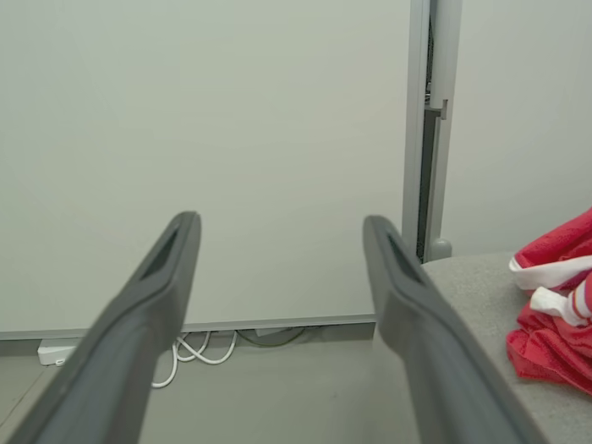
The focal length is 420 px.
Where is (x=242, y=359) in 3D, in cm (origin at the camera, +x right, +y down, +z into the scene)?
(-11.6, 29.2, 89.1)

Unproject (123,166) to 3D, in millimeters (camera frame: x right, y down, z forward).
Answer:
(-312, -100, 733)

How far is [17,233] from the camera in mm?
780

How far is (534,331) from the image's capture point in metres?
0.337

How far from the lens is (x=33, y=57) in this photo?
65.5 centimetres

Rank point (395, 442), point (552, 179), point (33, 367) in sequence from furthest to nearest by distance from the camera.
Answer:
1. point (33, 367)
2. point (552, 179)
3. point (395, 442)

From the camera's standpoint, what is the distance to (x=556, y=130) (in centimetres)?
72.2

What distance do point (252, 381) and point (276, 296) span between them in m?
0.173

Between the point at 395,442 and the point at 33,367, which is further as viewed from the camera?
the point at 33,367

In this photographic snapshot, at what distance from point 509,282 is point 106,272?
71.3 centimetres

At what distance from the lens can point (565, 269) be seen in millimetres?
342

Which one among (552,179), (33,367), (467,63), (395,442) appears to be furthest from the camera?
(33,367)

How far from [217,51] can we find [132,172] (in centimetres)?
26.5

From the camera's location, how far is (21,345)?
94.7cm

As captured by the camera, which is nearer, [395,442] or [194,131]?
[395,442]

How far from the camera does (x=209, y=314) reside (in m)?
0.864

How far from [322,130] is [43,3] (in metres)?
0.493

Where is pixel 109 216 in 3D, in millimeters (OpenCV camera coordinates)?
(-353, -9, 772)

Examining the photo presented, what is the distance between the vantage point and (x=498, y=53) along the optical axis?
669 mm

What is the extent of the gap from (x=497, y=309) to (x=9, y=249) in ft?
2.791

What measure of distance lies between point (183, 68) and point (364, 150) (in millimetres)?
339

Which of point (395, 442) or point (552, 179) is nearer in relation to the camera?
point (395, 442)

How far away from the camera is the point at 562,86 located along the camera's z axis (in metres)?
0.691
